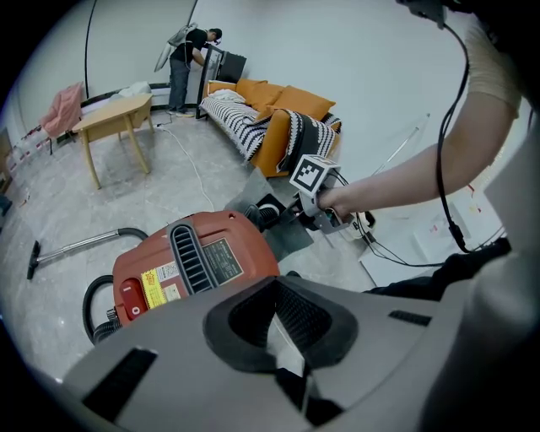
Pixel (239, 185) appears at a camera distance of 36 inches.
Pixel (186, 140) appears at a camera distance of 41 inches.
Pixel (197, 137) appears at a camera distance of 45 inches.
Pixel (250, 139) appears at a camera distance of 28 inches.
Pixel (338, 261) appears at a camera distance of 31 inches.
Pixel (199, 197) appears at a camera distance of 29 inches.
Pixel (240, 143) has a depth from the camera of 30 inches.
